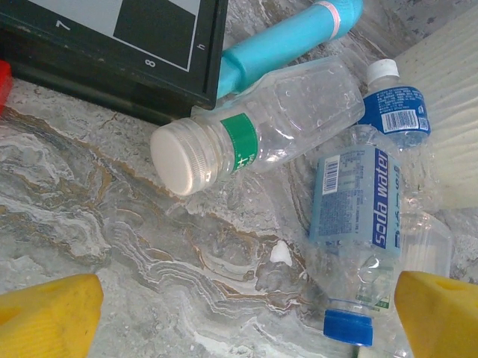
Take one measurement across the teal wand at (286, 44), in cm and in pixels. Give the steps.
True size ≈ 3.1 cm
Endpoints: (276, 24), (294, 58)
Size in pixels = sqrt((294 - 276)^2 + (58 - 24)^2) = 38 px
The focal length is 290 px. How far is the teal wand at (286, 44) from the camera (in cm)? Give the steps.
Depth = focal length * true size / size in pixels = 290 * 3.1 / 38 = 23.7 cm
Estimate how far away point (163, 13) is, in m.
0.16
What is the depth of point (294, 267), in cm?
22.6
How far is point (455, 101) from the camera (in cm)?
27.9
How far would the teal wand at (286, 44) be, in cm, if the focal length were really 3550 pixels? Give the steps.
Depth = focal length * true size / size in pixels = 3550 * 3.1 / 38 = 289.6 cm
